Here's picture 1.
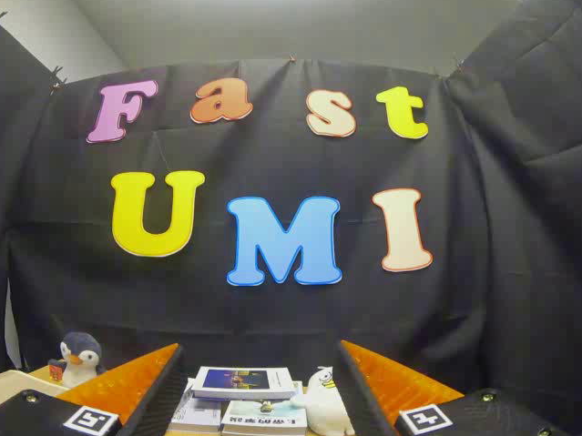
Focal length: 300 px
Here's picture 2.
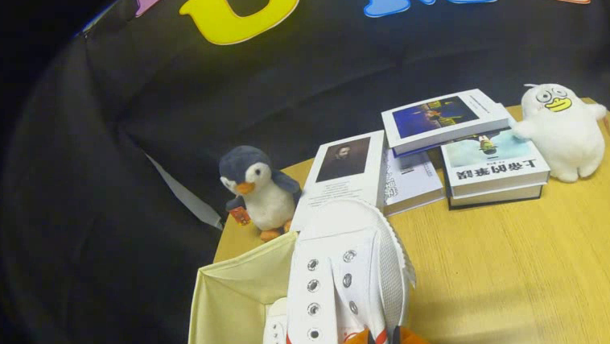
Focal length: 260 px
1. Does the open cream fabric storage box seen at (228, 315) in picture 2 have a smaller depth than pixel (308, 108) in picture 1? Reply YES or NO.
YES
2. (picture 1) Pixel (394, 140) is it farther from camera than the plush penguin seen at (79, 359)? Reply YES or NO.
YES
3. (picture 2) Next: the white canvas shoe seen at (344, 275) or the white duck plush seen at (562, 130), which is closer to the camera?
the white canvas shoe
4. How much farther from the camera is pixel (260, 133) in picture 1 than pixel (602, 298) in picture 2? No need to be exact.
88 cm
